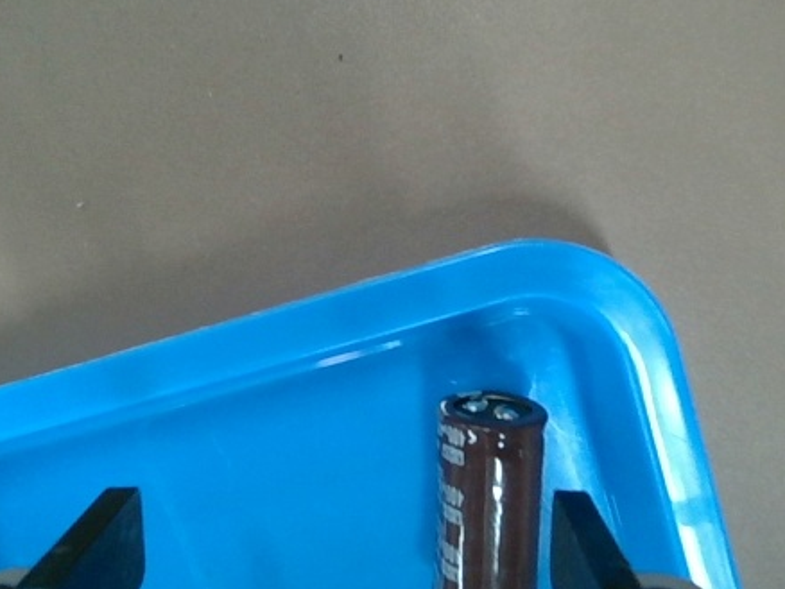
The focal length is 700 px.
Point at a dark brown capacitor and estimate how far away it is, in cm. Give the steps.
Position in the image: (490, 432)
Endpoints: (440, 516), (538, 519)
Apparent size = sqrt((538 - 440)**2 + (519 - 516)**2) = 98 px
Physical size ~ 2.7 cm
Depth = focal length * physical size / apparent size = 700 * 2.7 / 98 = 19.3 cm
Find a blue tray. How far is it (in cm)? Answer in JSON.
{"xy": [271, 432], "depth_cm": 21.0}
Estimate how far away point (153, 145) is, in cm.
20.5
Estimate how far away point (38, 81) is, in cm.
20.5
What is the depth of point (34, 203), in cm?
21.0
